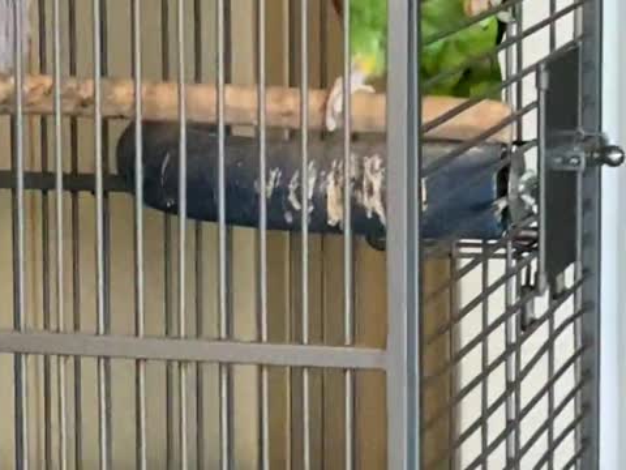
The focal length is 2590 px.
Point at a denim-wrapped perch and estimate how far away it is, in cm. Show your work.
Position in the image: (442, 188)
Opposite edges: (118, 161), (505, 200)
Size in pixels = sqrt((505 - 118)**2 + (200 - 161)**2) = 389 px
Actual size ~ 21.5 cm
Distance = focal length * actual size / size in pixels = 2590 * 21.5 / 389 = 143.1 cm
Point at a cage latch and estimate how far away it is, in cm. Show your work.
Position in the image: (584, 153)
Opposite edges: (548, 159), (622, 149)
Size in pixels = sqrt((622 - 548)**2 + (159 - 149)**2) = 75 px
Actual size ~ 4.6 cm
Distance = focal length * actual size / size in pixels = 2590 * 4.6 / 75 = 158.9 cm
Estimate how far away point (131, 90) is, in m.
1.403
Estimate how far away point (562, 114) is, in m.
1.574
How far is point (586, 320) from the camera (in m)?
1.652
